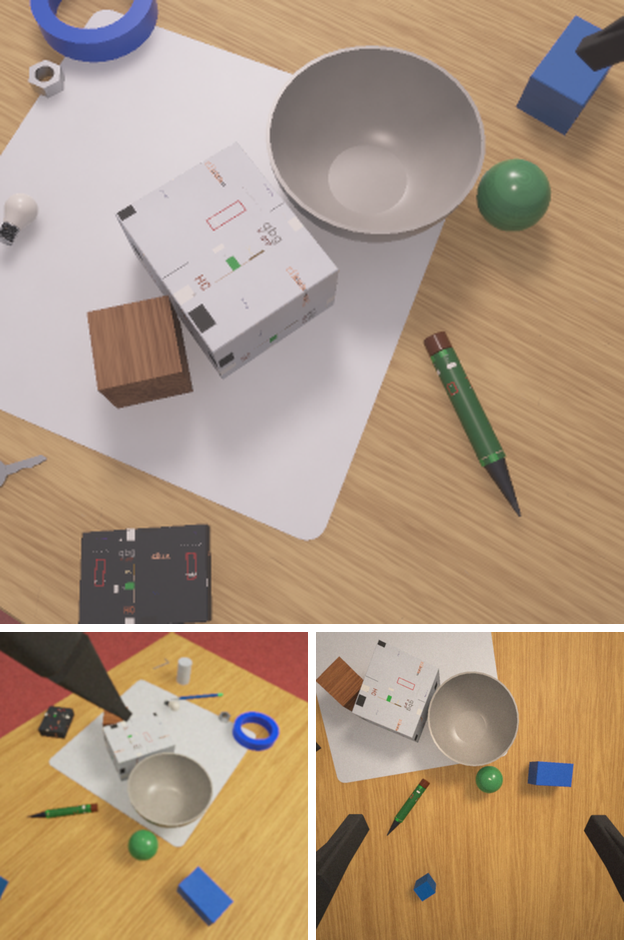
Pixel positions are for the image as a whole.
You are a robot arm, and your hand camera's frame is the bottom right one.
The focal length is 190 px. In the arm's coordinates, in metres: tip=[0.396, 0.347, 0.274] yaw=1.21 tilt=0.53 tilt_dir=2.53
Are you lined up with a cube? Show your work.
Cube: pixel (425, 886)
Spot straight below the gripper: (453, 778)
Gap right in the image ≈ -0.063 m
Gap up in the image ≈ -0.221 m
Image right, in the arm's axes = (cos(yaw), sin(yaw)) = (cos(1.21), sin(1.21)) = (0.353, 0.936)
Image up, in the arm's axes = (-sin(yaw), cos(yaw)) = (-0.936, 0.353)
Move = gap right × image right + gap up × image up = -0.063 × (0.353, 0.936) + (-0.221) × (-0.936, 0.353) = (0.185, -0.137) m
Target = tip + move = (0.396, 0.347) + (0.185, -0.137) = (0.581, 0.210) m
Length of the move = √(0.185² + (-0.137)²) = 0.230 m
Lined up (within 0.02 m)? 0.230 ≥ 0.02, so no
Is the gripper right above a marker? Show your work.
Marker: pixel (409, 804)
Spot straight below the gripper: (453, 778)
Gap right in the image ≈ -0.090 m
Gap up in the image ≈ -0.049 m
Image right, in the arm's axes = (cos(yaw), sin(yaw)) = (cos(1.21), sin(1.21)) = (0.353, 0.936)
Image up, in the arm's axes = (-sin(yaw), cos(yaw)) = (-0.936, 0.353)
Move = gap right × image right + gap up × image up = -0.090 × (0.353, 0.936) + (-0.049) × (-0.936, 0.353) = (0.014, -0.102) m
Target = tip + move = (0.396, 0.347) + (0.014, -0.102) = (0.410, 0.245) m
Length of the move = √(0.014² + (-0.102)²) = 0.103 m
Lined up (within 0.02 m)? 0.103 ≥ 0.02, so no
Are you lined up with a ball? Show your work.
Ball: pixel (489, 779)
Spot straight below the gripper: (453, 778)
Gap right in the image ≈ 0.067 m
Gap up in the image ≈ 0.002 m
Image right, in the arm's axes = (cos(yaw), sin(yaw)) = (cos(1.21), sin(1.21)) = (0.353, 0.936)
Image up, in the arm's axes = (-sin(yaw), cos(yaw)) = (-0.936, 0.353)
Move = gap right × image right + gap up × image up = 0.067 × (0.353, 0.936) + 0.002 × (-0.936, 0.353) = (0.022, 0.063) m
Target = tip + move = (0.396, 0.347) + (0.022, 0.063) = (0.418, 0.410) m
Length of the move = √(0.022² + 0.063²) = 0.067 m
Lined up (within 0.02 m)? 0.067 ≥ 0.02, so no
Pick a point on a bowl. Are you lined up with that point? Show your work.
Bowl: pixel (473, 718)
Spot straight below the gripper: (453, 778)
Gap right in the image ≈ 0.043 m
Gap up in the image ≈ 0.126 m
Image right, in the arm's axes = (cos(yaw), sin(yaw)) = (cos(1.21), sin(1.21)) = (0.353, 0.936)
Image up, in the arm's axes = (-sin(yaw), cos(yaw)) = (-0.936, 0.353)
Move = gap right × image right + gap up × image up = 0.043 × (0.353, 0.936) + 0.126 × (-0.936, 0.353) = (-0.103, 0.085) m
Target = tip + move = (0.396, 0.347) + (-0.103, 0.085) = (0.293, 0.432) m
Length of the move = √((-0.103)² + 0.085²) = 0.134 m
Lined up (within 0.02 m)? 0.134 ≥ 0.02, so no
